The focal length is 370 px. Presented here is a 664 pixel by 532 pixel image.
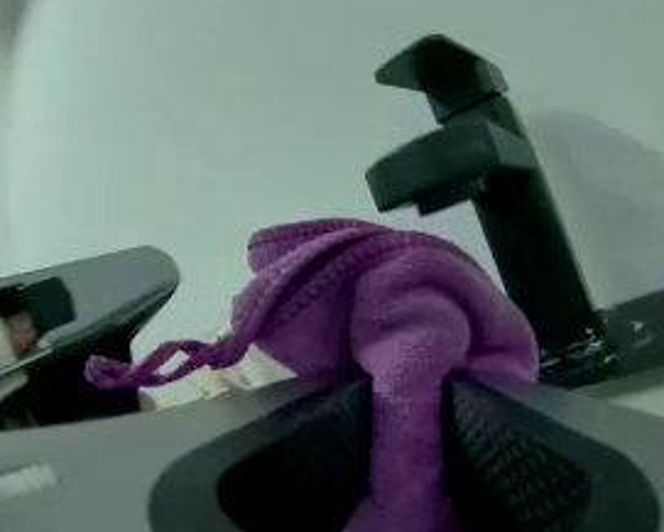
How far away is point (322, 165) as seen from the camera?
13.38 inches

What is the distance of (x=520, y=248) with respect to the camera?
17.6cm

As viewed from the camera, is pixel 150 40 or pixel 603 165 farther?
pixel 150 40

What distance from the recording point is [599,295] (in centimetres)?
21.6

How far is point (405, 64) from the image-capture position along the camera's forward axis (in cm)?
15.3

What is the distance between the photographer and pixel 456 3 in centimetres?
22.6

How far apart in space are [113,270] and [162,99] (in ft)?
1.472

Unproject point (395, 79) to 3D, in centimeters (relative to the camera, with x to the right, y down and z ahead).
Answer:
(2.9, -9.2, 16.6)

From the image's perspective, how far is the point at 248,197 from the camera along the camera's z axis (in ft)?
1.356

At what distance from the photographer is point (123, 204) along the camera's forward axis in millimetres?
634

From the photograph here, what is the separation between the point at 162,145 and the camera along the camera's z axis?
51.8cm

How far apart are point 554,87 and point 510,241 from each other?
0.124m

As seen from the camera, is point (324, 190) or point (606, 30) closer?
point (606, 30)

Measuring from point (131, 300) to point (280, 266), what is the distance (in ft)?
0.300

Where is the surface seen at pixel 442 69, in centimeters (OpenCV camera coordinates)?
(5.5, -10.1, 16.8)

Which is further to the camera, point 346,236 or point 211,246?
point 211,246

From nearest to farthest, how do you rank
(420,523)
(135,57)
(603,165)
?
(420,523) → (603,165) → (135,57)

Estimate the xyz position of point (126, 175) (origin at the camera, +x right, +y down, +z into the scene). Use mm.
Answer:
(-361, -142, 612)

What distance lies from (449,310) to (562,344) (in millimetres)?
115

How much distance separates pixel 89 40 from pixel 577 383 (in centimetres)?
103.4

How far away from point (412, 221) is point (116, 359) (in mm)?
221

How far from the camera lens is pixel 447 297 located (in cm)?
10.2

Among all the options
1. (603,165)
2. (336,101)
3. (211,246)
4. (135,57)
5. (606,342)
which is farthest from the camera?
(135,57)
